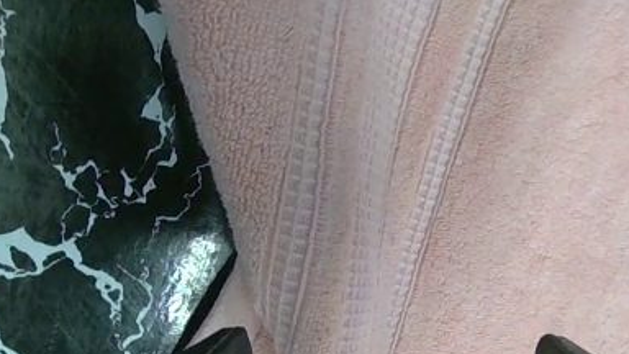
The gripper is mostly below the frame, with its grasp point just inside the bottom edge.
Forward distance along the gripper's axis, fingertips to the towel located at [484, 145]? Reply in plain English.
Approximately 84 mm.
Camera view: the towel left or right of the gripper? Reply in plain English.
Right, that's it.
